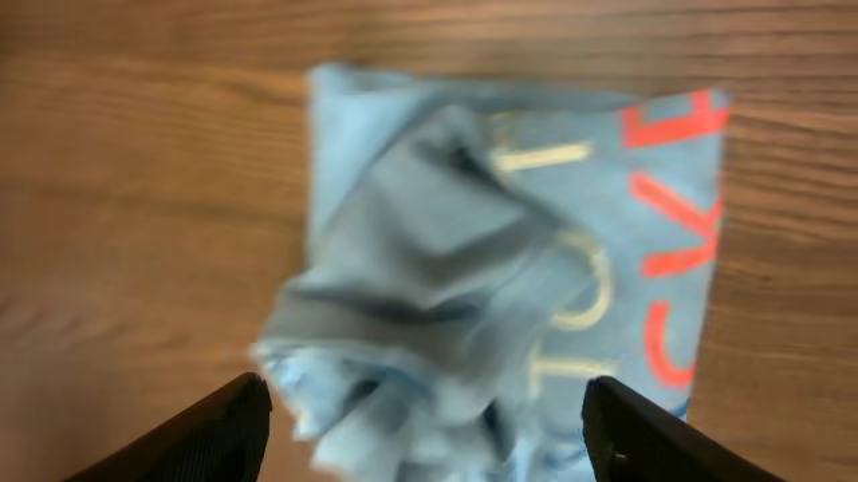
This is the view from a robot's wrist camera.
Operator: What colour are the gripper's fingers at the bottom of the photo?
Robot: The gripper's fingers are black.
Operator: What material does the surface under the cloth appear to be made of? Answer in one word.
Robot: Wood
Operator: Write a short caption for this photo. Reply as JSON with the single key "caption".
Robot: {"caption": "A crumpled piece of printed fabric lying below a gripper"}
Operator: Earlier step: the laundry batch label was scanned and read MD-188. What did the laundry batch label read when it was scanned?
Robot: The laundry batch label read MD-188.
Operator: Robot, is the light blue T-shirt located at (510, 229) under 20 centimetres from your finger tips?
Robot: yep
